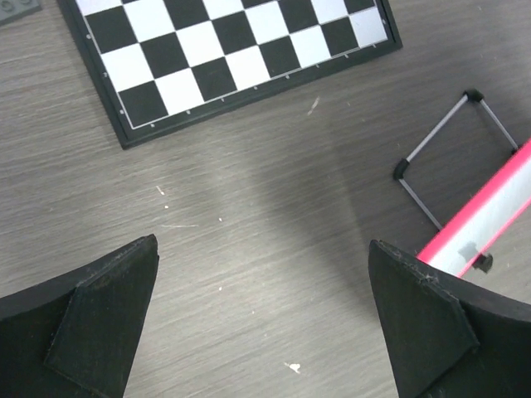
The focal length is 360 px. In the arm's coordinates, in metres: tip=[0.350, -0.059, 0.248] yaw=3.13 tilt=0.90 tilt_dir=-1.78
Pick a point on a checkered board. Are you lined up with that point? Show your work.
Checkered board: at (186, 58)
Going straight down, the gripper lands at: (212, 218)
Gap right in the image ≈ -0.028 m
Gap up in the image ≈ 0.154 m
Image right, in the arm's axes = (cos(yaw), sin(yaw)) = (cos(3.13), sin(3.13)) = (-1.000, 0.012)
Image up, in the arm's axes = (-sin(yaw), cos(yaw)) = (-0.012, -1.000)
Move = gap right · image right + gap up · image up = -0.028 · (-1.000, 0.012) + 0.154 · (-0.012, -1.000) = (0.026, -0.154) m
Target = tip + move = (0.350, -0.059) + (0.026, -0.154) = (0.376, -0.213) m
Distance to move = √(0.026² + (-0.154)²) = 0.156 m
Lined up (within 0.02 m)? 0.156 ≥ 0.02, so no
